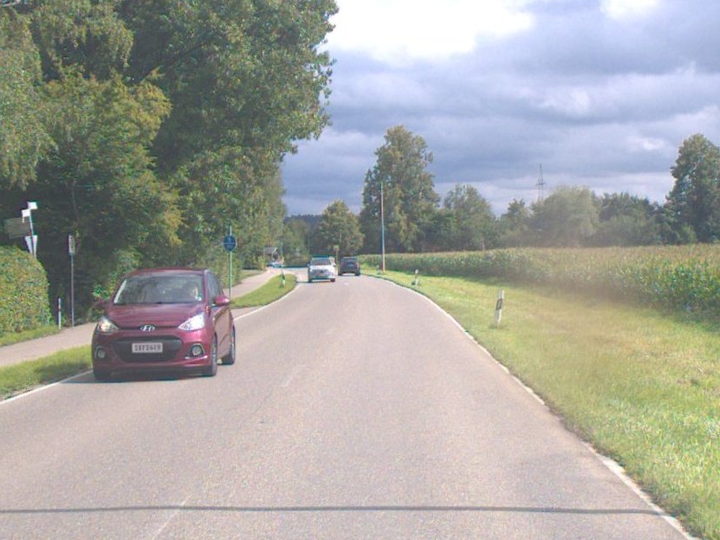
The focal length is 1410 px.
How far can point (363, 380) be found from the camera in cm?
1855

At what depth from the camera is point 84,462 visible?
11.1 m

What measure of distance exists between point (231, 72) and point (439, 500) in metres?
47.5

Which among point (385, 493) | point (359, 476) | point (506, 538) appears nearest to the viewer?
point (506, 538)

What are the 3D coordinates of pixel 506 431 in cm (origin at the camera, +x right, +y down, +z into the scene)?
(135, 142, 1301)

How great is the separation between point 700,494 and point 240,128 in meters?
52.5

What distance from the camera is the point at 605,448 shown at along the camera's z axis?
38.3 feet

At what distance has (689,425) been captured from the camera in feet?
43.5

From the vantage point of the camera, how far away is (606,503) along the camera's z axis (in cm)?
908

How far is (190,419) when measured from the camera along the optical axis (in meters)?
14.2

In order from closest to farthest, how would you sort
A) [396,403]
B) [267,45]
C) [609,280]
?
[396,403], [609,280], [267,45]

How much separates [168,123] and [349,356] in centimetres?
3508

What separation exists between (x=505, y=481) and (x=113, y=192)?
1574 inches

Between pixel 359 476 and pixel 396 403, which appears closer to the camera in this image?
pixel 359 476

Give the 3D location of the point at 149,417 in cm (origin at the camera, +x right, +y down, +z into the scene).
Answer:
(-213, 142, 1446)

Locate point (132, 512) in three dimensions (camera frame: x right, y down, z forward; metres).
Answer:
(-1.39, 1.41, 8.71)

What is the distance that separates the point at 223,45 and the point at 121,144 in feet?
31.2

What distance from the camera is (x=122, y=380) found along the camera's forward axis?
19.5 meters

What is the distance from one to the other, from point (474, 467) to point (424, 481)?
779 mm

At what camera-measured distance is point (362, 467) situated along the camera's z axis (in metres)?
10.7

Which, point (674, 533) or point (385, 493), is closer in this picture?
point (674, 533)

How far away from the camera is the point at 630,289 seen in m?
50.6

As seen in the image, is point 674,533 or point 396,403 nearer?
point 674,533
